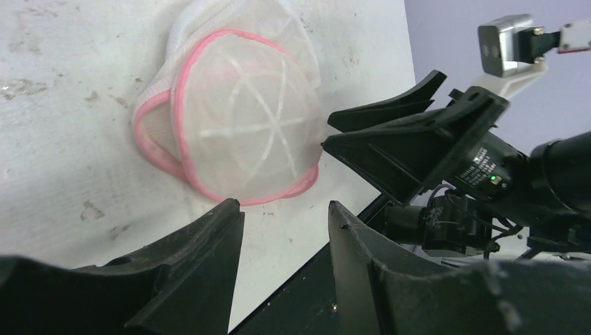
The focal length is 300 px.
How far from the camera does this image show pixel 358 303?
76mm

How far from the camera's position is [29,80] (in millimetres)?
168

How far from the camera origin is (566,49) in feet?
0.68

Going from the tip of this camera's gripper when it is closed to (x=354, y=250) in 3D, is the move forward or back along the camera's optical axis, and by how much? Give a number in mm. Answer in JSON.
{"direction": "back", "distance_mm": 66}

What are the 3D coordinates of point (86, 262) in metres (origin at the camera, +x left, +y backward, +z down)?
(0.130, -0.187, 0.057)

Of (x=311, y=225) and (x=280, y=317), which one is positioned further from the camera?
(x=311, y=225)

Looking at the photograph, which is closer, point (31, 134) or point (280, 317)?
point (31, 134)

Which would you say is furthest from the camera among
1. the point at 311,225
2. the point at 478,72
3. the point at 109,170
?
the point at 478,72

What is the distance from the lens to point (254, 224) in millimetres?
292

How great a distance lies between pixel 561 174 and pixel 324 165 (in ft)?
0.75

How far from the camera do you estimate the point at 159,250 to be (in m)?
0.08

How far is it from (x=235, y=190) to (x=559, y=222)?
10.93 inches

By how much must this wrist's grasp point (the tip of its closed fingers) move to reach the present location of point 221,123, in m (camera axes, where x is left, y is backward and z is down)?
(0.047, -0.069, -0.052)

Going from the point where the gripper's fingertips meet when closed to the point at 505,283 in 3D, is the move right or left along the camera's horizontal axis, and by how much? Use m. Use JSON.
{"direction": "right", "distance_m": 0.027}

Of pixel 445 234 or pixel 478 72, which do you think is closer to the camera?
pixel 445 234

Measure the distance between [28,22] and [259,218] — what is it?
21.7 centimetres

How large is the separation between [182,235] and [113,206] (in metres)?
0.13

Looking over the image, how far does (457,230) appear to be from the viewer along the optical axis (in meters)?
0.39

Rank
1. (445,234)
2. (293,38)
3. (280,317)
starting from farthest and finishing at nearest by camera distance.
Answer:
(445,234) → (280,317) → (293,38)

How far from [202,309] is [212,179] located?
0.15 metres

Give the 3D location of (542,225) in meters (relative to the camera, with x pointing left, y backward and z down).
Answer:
(-0.218, -0.262, 0.048)

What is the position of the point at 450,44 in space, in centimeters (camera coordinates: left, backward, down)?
(-32.3, -61.6, -26.2)

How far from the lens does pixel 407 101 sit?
0.30 meters

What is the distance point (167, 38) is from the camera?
0.23 metres

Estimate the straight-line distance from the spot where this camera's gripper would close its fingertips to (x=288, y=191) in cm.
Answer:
14.0

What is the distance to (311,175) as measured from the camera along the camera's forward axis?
1.015 feet

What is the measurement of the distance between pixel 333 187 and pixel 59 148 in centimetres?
29.2
